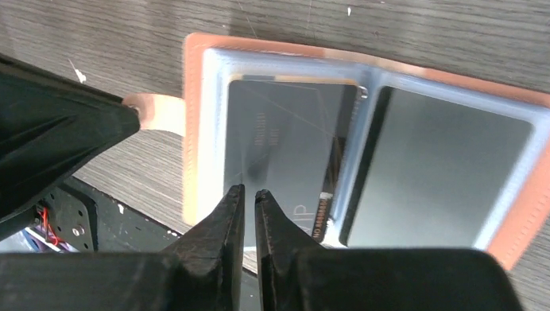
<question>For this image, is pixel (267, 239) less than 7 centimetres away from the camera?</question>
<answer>No</answer>
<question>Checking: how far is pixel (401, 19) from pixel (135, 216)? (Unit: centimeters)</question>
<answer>Straight line: 24.1 centimetres.</answer>
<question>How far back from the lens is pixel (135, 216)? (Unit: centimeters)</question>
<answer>Pixel (135, 216) sits about 27.8 centimetres away.</answer>
